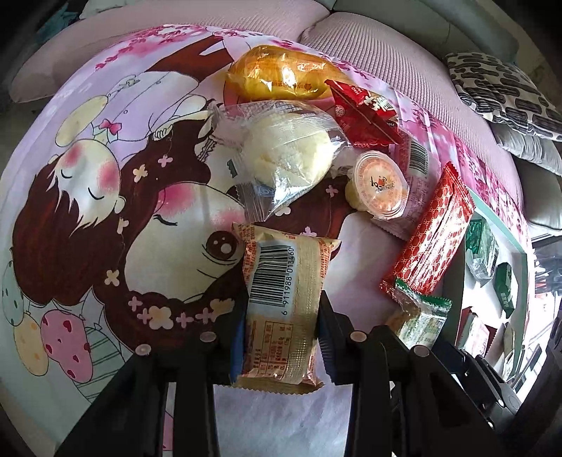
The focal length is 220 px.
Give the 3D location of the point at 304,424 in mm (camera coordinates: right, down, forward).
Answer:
(17, 131, 114)

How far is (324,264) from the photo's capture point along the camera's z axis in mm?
106

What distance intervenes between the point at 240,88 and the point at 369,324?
19.9 cm

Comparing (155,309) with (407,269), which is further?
(407,269)

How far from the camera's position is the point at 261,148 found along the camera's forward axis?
0.115 meters

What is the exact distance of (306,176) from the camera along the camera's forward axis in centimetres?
11.7

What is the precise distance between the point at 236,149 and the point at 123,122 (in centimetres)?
10.5

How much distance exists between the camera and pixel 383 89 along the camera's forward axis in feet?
0.706

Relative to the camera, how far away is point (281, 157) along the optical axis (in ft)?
0.372

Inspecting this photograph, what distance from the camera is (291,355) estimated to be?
0.092 m

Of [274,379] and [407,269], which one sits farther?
[407,269]

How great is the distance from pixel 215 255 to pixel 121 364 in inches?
4.06

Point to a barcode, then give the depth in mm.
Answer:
(284,302), 95 mm

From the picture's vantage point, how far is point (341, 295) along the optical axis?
140mm

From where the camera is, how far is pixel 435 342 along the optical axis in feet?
0.422

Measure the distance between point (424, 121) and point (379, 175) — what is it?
20.7 cm

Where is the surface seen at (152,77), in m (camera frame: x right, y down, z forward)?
(-0.124, -0.160, 0.136)

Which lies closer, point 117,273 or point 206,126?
point 117,273
